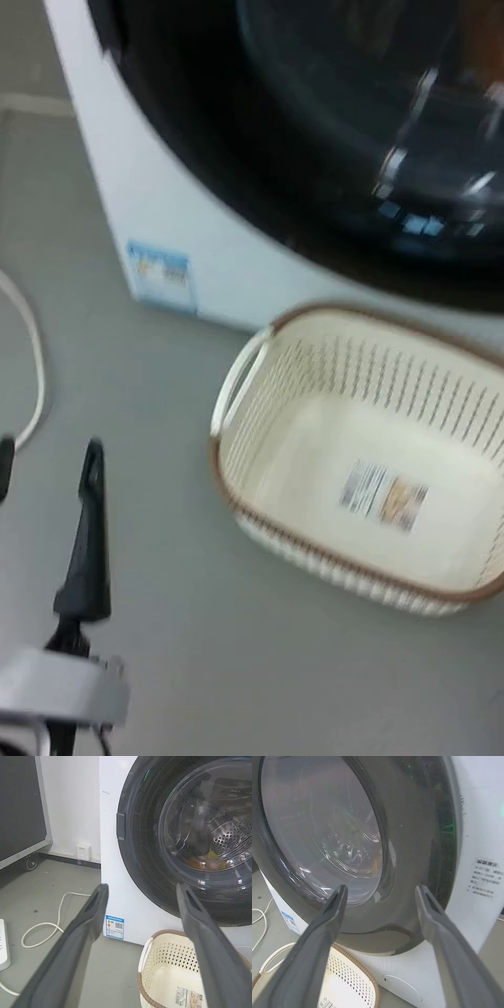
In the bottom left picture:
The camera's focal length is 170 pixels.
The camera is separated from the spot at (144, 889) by 47.3cm.
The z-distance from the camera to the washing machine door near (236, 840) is 39.8cm.
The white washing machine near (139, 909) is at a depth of 56.5cm.
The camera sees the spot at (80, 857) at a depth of 122.3cm.
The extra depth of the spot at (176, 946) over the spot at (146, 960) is 7.6cm.
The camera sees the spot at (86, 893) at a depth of 98.4cm.
